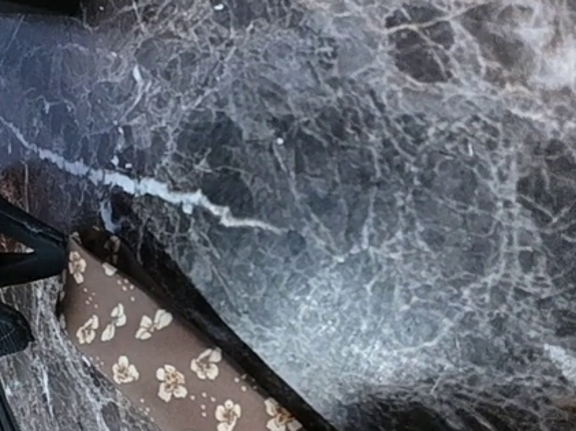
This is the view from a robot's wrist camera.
I need to know: is the surface at (x=74, y=353) over 90 millimetres from the camera? (yes/no) -> Yes.
Distance of the surface at (x=37, y=332) from the lens (millimetres)? A rough figure will do. -> 227 millimetres.
How much deeper does the surface at (x=250, y=281) sit in the image than the surface at (x=389, y=265) (millimetres)? A rough figure will do. -> 26 millimetres.
Do you think the surface at (x=73, y=355) or the surface at (x=138, y=150) is closer to the camera? -> The surface at (x=138, y=150).
